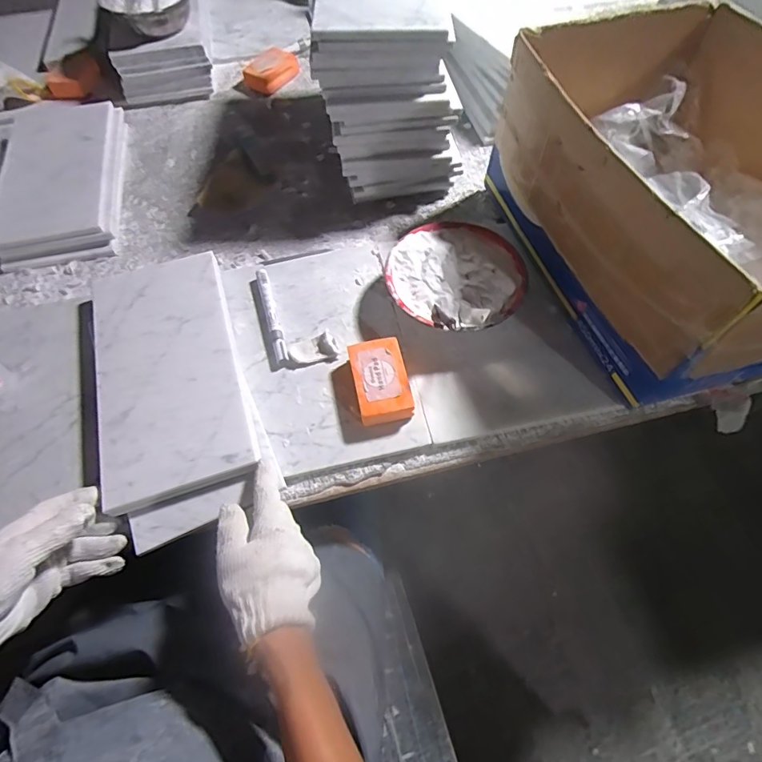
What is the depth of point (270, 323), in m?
0.554
